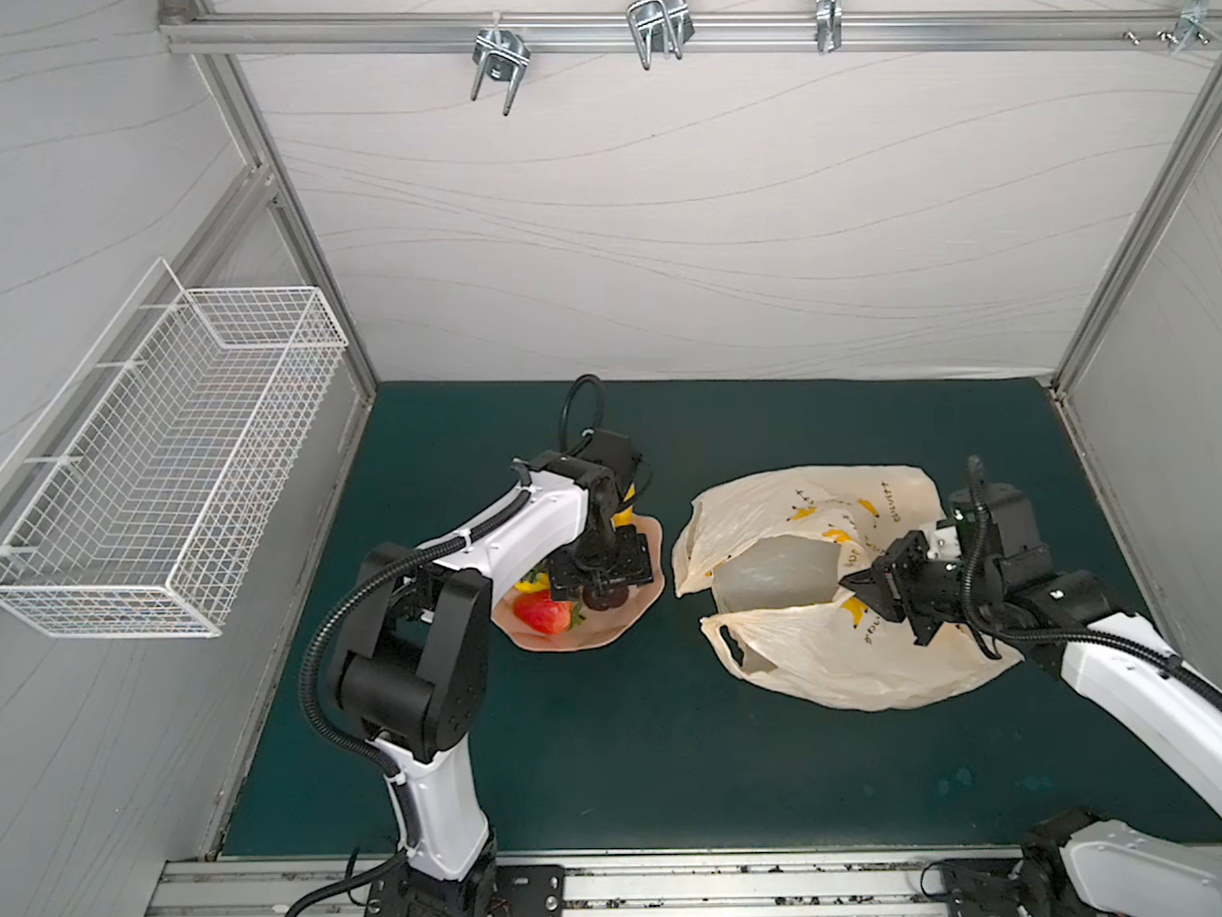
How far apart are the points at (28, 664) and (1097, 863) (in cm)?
92.6
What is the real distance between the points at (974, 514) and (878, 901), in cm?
43.7
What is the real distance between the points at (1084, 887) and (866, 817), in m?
0.235
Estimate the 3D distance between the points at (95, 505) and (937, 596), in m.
0.776
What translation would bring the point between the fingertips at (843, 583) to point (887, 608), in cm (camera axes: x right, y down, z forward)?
2.9, 1.1, -7.7
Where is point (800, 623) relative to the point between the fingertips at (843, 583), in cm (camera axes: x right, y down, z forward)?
-5.7, 3.1, -5.8
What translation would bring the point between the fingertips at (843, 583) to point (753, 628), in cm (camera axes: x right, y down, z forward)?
-10.5, 3.6, -6.0
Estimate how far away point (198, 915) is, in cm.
75.7
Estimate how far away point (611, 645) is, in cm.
86.7
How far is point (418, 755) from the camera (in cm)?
50.8
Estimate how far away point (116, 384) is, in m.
0.682
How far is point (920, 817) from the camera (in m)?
0.809
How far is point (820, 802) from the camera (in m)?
0.834
